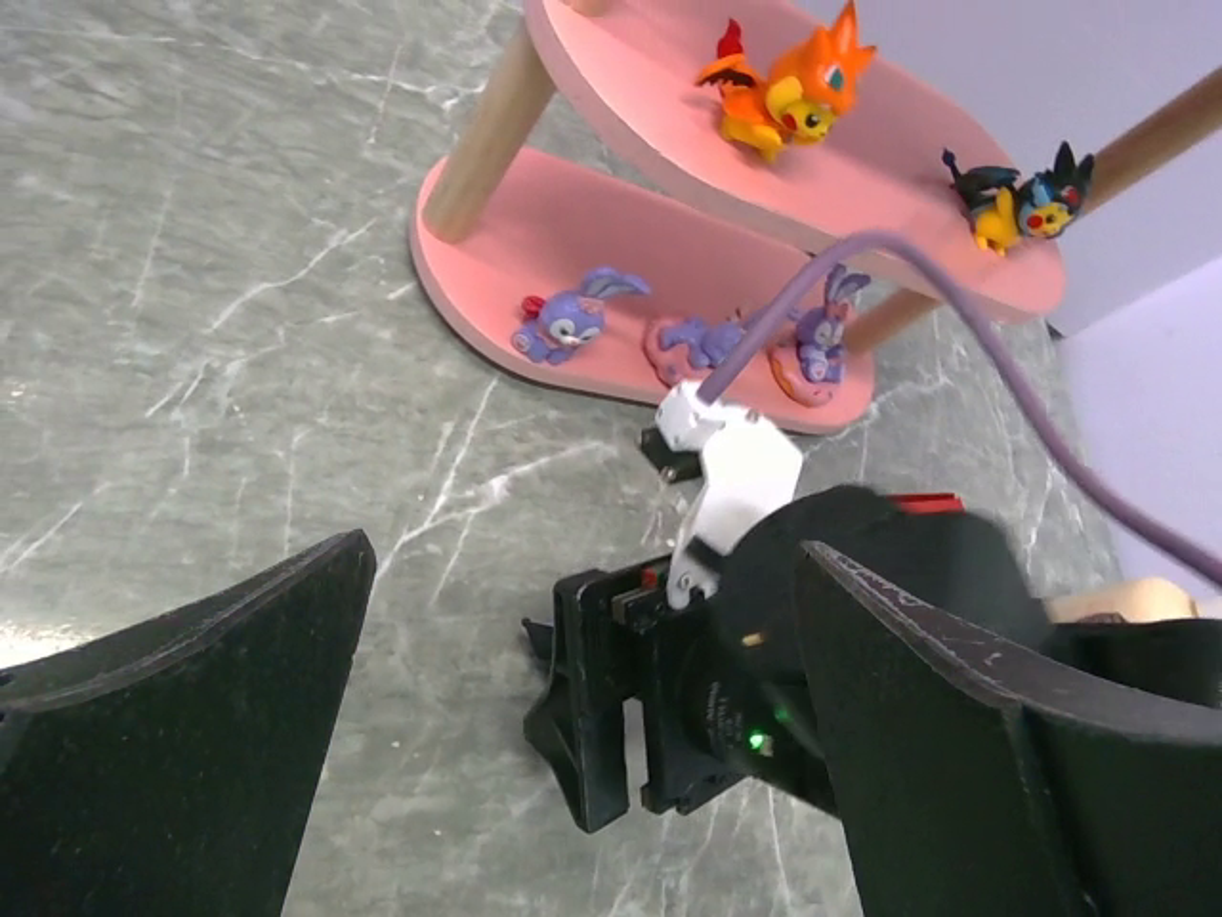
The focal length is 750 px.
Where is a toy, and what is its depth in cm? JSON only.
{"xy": [808, 90], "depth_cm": 29.7}
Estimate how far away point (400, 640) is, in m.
0.37
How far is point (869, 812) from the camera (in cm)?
10.4
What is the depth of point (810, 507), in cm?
20.0
